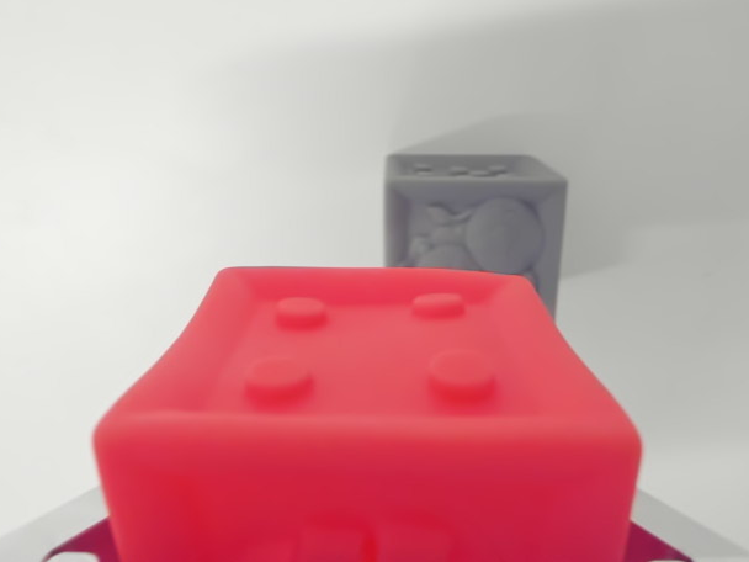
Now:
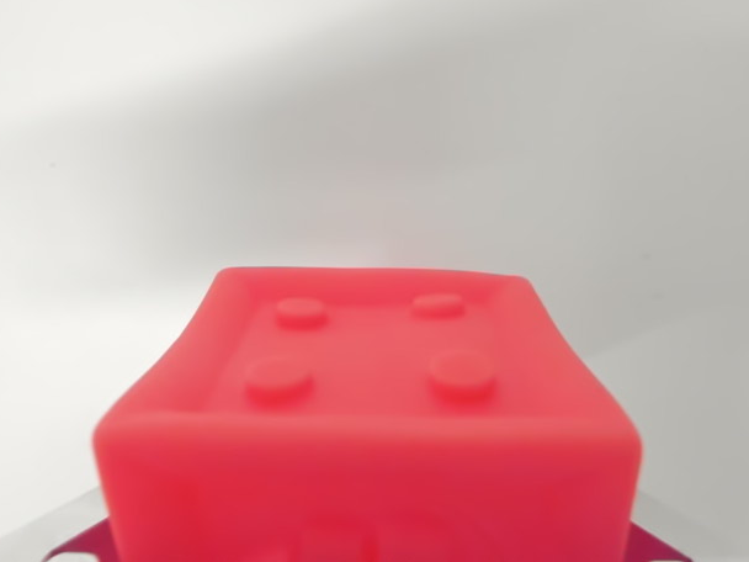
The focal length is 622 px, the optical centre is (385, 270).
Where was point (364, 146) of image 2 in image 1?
out of view
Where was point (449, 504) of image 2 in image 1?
moved
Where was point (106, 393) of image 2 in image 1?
out of view
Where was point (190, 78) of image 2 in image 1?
out of view
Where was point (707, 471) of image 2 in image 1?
[68, 473]
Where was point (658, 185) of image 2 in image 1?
[15, 298]
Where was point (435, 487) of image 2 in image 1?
moved
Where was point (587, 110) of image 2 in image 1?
out of view
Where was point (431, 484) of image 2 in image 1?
moved
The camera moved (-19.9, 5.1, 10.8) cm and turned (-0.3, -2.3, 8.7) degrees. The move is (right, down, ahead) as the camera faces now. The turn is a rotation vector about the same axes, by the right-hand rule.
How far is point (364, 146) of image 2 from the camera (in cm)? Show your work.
Match in image 1: out of view, so can't triangulate
Estimated depth ≈ 14.6 cm
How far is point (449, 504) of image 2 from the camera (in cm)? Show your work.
Match in image 1: it moved, so can't triangulate
Estimated depth ≈ 6.5 cm
